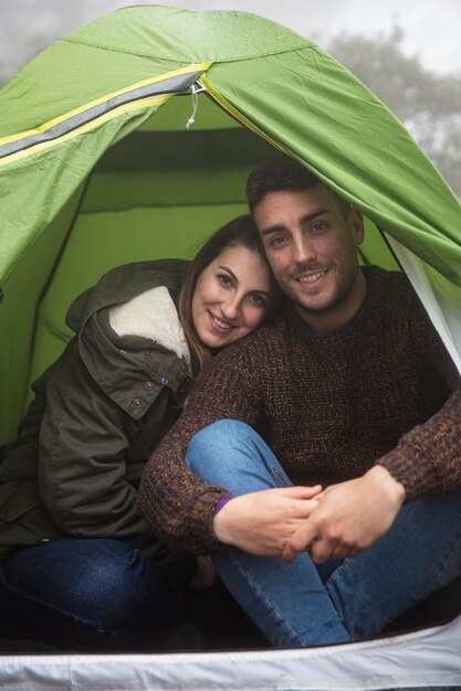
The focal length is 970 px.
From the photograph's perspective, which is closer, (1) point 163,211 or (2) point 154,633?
(2) point 154,633

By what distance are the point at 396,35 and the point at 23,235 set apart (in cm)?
900

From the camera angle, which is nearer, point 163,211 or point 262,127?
point 262,127

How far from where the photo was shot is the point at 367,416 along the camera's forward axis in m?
1.73

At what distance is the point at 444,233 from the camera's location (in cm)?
152

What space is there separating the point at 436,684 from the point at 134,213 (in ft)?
4.44

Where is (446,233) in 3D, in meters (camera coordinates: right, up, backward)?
(0.34, 0.18, -1.52)

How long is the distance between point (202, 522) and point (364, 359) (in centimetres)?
49

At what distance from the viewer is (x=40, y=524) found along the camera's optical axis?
5.65ft

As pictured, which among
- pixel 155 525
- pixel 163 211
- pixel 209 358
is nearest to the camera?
pixel 155 525

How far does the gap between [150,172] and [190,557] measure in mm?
1005

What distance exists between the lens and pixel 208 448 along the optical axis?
1.51 m

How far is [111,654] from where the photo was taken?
148 cm

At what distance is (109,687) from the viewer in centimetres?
147

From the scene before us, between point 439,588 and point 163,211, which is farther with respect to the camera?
point 163,211

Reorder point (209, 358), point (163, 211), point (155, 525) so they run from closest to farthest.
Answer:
point (155, 525), point (209, 358), point (163, 211)

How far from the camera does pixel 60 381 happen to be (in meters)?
1.74

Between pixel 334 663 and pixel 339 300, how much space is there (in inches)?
24.4

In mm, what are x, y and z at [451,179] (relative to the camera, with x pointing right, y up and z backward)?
(2022, 1522, -8828)

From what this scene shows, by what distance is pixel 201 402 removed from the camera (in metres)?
1.64

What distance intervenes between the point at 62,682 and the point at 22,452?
472 mm

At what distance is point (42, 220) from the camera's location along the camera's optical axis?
153cm

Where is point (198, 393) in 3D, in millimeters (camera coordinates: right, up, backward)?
(-55, -83, -1664)
